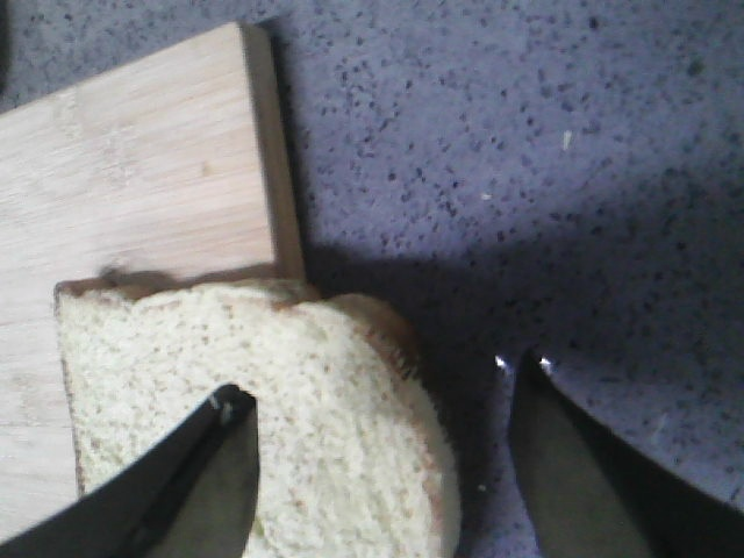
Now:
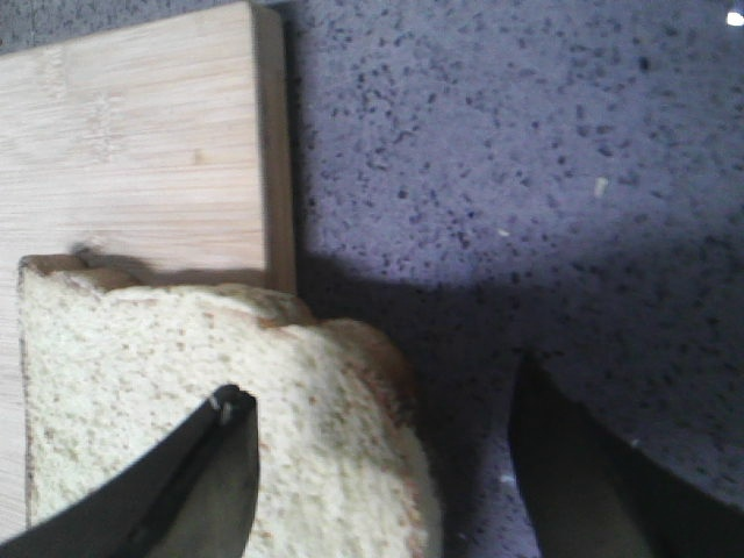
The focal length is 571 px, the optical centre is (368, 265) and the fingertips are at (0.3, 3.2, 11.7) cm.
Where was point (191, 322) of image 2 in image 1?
[212, 316]
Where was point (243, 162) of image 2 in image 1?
[246, 166]
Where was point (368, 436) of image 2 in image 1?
[379, 393]
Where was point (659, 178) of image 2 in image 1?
[618, 123]
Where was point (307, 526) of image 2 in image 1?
[334, 487]
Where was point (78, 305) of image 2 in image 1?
[110, 318]
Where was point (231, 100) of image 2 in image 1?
[230, 112]
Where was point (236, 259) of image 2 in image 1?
[248, 257]
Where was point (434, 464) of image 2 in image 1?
[442, 413]
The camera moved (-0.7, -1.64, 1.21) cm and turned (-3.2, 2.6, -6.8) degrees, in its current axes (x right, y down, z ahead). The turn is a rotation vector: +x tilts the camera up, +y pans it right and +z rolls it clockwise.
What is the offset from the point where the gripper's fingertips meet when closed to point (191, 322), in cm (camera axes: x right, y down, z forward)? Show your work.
Match in image 1: (212, 316)
Lens distortion: small
Without the rotation = (212, 316) rotated by (3.2, -2.6, 6.8) degrees = (181, 264)
Disparity in y = 264 - 322 = -58 px
Pixels from centre = 264 - 265 = -1 px
Depth = (focal length * move down - pixels from centre * move ahead) / disparity = (571 * (-1.64) - (-1) * 1.21) / (-58) = (-936.44 - (-1.21)) / (-58) = -935.23 / (-58) = 16.1 cm
Right of the camera = (x - centre x) * depth / focal length = (191 - 368) * 16.1 / 571 = -5.0 cm
Down from the camera = (y - centre y) * depth / focal length = (322 - 265) * 16.1 / 571 = 1.6 cm
From the fingertips = (right, down, depth) - fingertips = (-5.0, 1.6, 16.1) - (0.3, 3.2, 11.7) = (-5.3, -1.6, 4.4) cm
Is that point where the fingertips would close? no
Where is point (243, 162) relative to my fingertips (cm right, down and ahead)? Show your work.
Match in image 1: (246, 166)
Lens distortion: small
Without the rotation = (246, 166) rotated by (3.2, -2.6, 6.8) degrees = (232, 116)
Disparity in y = 116 - 162 = -46 px
Pixels from centre = 116 - 265 = -149 px
Depth = (focal length * move down - pixels from centre * move ahead) / disparity = (571 * (-1.64) - (-149) * 1.21) / (-46) = (-936.44 - (-180.29)) / (-46) = -756.15 / (-46) = 16.4 cm
Right of the camera = (x - centre x) * depth / focal length = (243 - 368) * 16.4 / 571 = -3.6 cm
Down from the camera = (y - centre y) * depth / focal length = (162 - 265) * 16.4 / 571 = -3.0 cm
From the fingertips = (right, down, depth) - fingertips = (-3.6, -3.0, 16.4) - (0.3, 3.2, 11.7) = (-3.9, -6.2, 4.7) cm
Is that point where the fingertips would close? no
